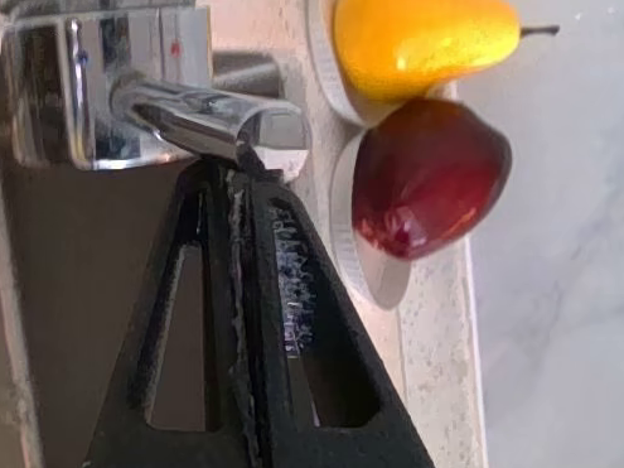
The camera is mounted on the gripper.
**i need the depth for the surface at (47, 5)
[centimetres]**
18.0 centimetres

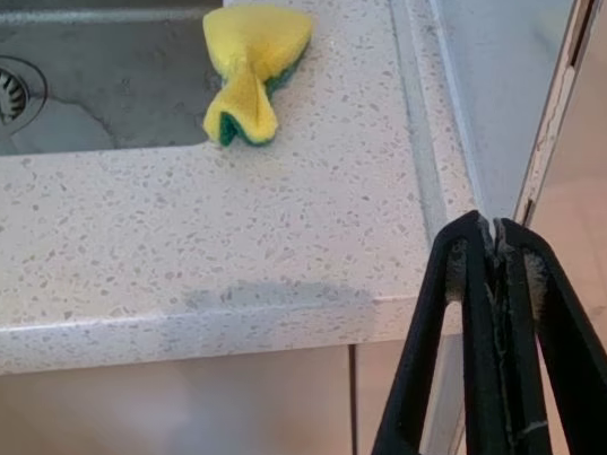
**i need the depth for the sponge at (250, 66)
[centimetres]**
36.2 centimetres

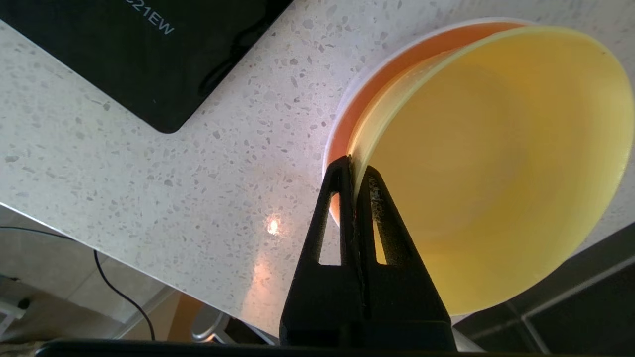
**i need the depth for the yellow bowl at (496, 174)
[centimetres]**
17.8 centimetres

